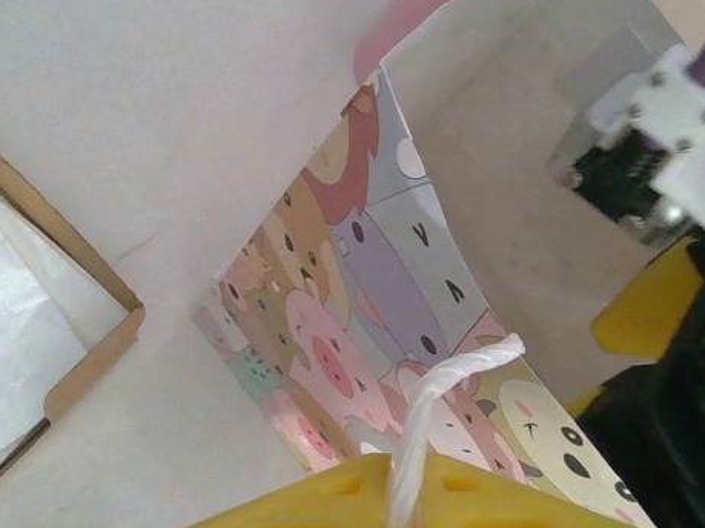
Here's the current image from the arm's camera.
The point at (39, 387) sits 12.0 in from the camera.
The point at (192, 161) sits 15.8 in from the camera.
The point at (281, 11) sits 18.5 in from the camera.
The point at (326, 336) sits 9.1 in from the camera.
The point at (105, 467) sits 12.8 in from the camera.
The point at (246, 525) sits 2.7 in from the camera.
